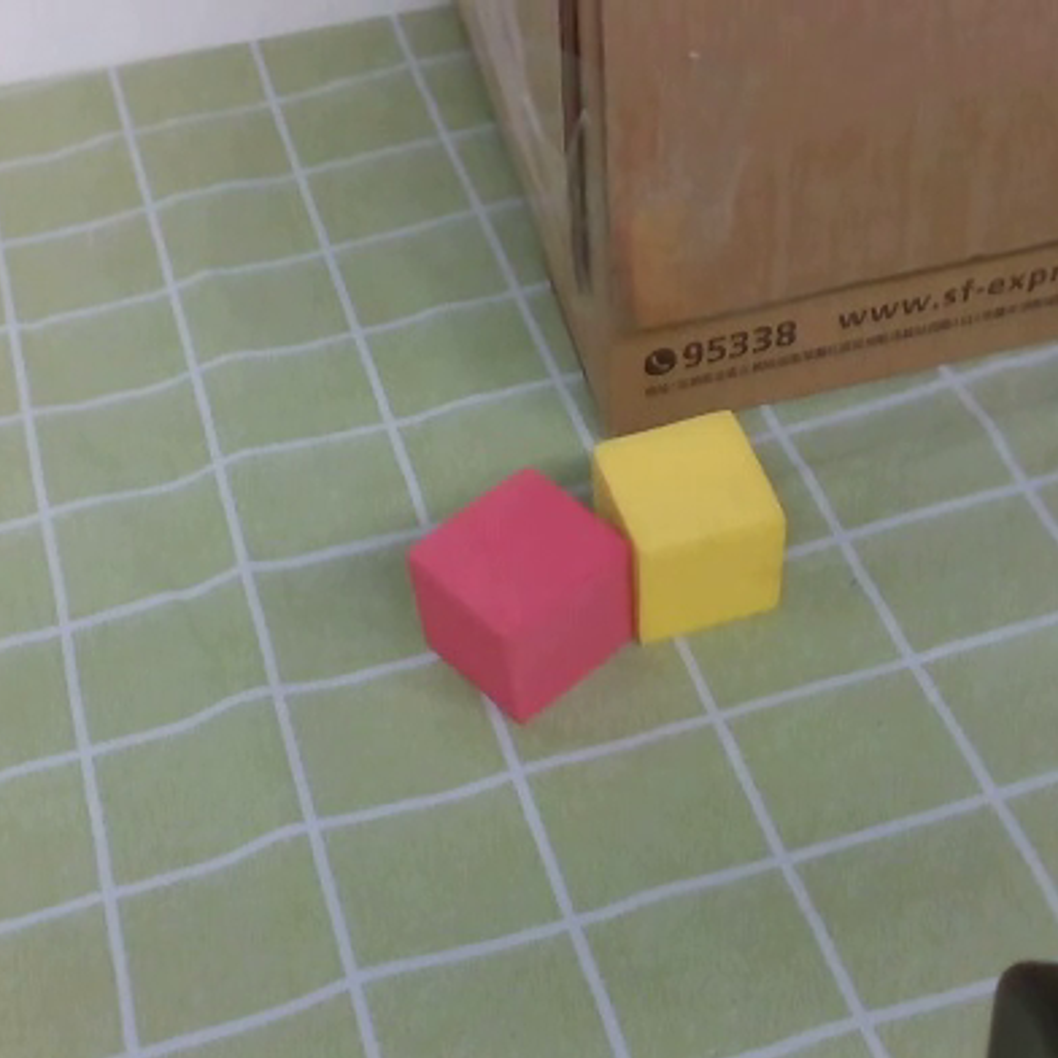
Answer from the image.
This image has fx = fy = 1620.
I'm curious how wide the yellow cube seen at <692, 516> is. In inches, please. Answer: 1.4 inches
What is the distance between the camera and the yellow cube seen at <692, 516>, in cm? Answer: 39.0 centimetres
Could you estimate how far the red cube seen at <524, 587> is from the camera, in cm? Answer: 38.2 centimetres
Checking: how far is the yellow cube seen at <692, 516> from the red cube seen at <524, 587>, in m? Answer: 0.045 metres
